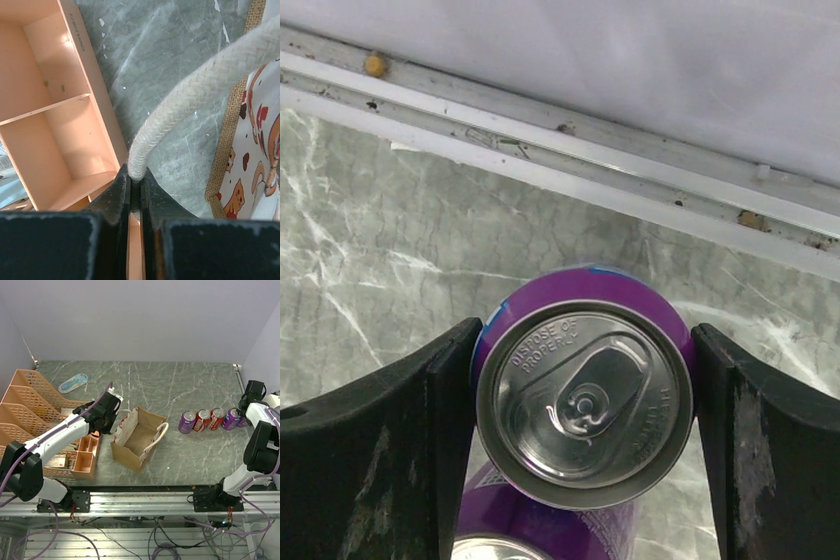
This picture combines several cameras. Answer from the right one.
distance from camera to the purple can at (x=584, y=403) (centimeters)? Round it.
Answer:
12 centimeters
